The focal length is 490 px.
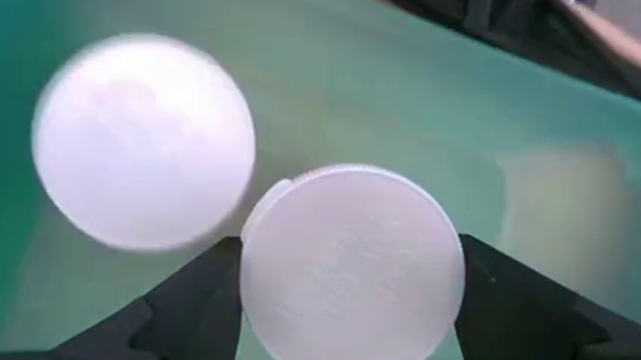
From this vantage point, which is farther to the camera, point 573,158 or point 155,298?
point 573,158

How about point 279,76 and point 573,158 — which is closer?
point 279,76

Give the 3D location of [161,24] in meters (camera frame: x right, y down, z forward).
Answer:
(-0.056, -0.054, 0.166)

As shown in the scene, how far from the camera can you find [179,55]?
0.106m

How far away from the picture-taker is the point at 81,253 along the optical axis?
0.512 ft

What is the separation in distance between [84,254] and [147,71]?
0.082 metres

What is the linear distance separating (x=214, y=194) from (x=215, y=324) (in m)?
0.034

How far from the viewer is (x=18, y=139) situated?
151 mm

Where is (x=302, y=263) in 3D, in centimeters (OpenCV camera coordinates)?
(-0.4, 1.6, 9.7)

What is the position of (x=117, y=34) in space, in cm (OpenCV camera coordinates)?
(-7.0, -5.0, 16.2)

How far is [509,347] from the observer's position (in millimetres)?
79

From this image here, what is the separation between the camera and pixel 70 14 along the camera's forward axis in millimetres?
158

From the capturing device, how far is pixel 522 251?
8.17 inches

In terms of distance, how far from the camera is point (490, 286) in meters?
0.084

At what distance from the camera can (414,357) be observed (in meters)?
0.098

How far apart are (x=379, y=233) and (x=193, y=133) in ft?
0.150

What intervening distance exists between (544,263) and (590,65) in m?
0.081

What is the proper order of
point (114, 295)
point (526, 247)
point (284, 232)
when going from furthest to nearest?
point (526, 247), point (114, 295), point (284, 232)

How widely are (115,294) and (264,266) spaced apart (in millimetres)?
88

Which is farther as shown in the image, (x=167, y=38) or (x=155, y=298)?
(x=167, y=38)

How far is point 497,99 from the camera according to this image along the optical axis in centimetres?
19.9

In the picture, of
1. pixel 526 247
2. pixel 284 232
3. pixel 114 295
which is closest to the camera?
pixel 284 232

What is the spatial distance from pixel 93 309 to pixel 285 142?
87mm
